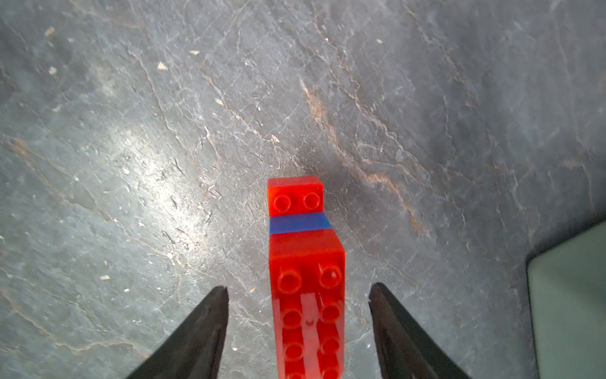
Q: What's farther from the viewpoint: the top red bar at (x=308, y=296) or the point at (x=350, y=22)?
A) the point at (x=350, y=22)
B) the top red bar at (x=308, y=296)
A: A
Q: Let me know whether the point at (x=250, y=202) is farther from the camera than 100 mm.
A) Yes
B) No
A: A
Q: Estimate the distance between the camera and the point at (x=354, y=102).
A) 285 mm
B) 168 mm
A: B
